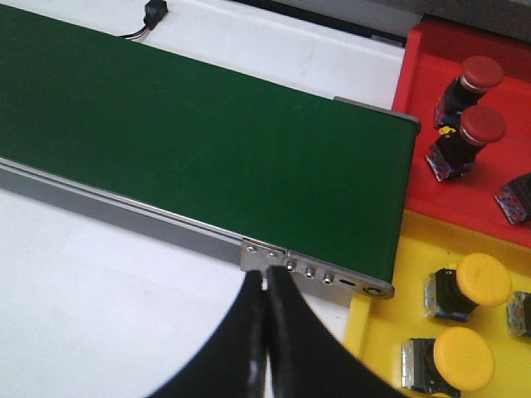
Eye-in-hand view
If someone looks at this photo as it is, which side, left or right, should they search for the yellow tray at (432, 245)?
Right
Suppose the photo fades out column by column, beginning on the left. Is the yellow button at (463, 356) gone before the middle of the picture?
No
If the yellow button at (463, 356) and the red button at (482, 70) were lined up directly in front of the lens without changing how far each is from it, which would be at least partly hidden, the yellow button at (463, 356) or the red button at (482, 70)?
The red button
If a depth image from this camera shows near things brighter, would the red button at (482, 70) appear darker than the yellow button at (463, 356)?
Yes
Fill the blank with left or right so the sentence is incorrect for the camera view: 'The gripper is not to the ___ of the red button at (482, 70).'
Left
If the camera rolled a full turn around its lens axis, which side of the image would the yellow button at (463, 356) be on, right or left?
Right
